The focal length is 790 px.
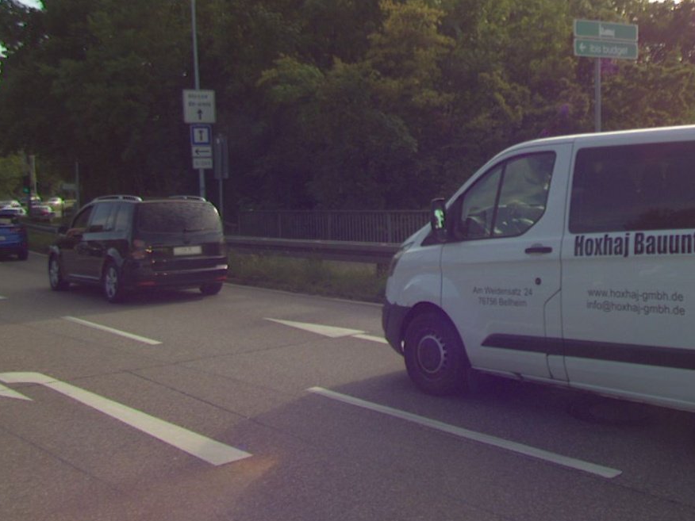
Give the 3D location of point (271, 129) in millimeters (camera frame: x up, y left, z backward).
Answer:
(4038, 2357, -25389)

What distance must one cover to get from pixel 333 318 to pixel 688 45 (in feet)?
158

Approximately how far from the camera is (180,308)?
12.3 meters

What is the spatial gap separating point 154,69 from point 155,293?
1883 cm

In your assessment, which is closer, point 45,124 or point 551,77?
point 551,77

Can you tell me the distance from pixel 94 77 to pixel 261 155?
7.86 m

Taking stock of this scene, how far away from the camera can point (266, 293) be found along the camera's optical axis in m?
13.9

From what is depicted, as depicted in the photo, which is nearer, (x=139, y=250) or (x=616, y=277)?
(x=616, y=277)

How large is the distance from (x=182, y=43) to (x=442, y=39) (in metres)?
10.3

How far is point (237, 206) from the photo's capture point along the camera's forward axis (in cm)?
3037

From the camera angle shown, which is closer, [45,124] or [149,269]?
[149,269]

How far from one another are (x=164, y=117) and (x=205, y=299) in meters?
16.8

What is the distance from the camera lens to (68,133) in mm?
32657

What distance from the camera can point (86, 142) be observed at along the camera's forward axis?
31389 mm

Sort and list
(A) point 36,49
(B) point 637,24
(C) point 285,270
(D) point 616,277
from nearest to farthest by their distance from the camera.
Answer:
(D) point 616,277
(B) point 637,24
(C) point 285,270
(A) point 36,49

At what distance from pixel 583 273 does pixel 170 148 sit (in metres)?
25.7

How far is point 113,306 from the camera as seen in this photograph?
41.9 feet

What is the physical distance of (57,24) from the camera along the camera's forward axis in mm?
33587

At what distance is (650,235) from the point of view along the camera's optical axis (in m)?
4.45

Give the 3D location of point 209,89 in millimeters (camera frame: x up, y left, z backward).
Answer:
(5604, 4575, -27166)

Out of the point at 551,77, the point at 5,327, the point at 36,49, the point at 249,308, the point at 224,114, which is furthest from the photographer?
the point at 36,49

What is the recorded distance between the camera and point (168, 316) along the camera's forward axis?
11.3 m

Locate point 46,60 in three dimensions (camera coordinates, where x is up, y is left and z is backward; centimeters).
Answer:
(776, 1182, -3306)
